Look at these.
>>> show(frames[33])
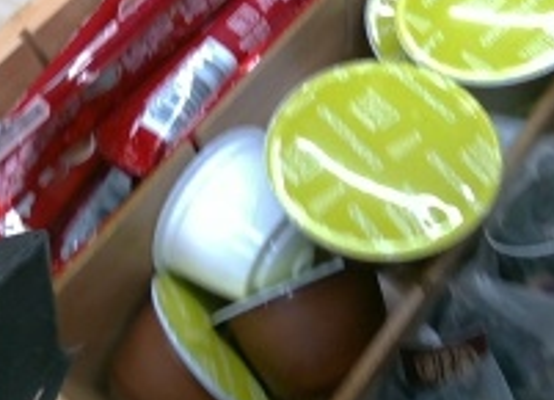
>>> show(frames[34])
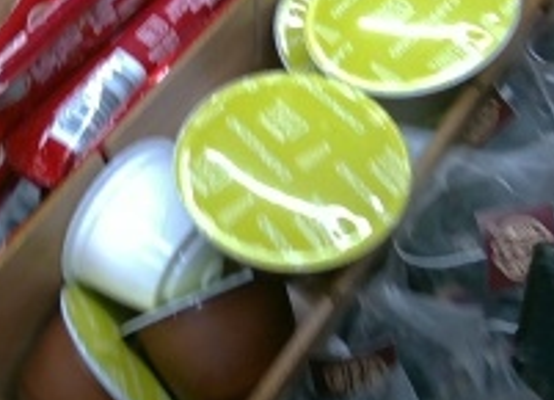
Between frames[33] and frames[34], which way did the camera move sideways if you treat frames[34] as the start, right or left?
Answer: Left
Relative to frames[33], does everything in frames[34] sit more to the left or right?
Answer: Left
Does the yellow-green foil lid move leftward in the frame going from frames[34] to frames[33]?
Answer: No
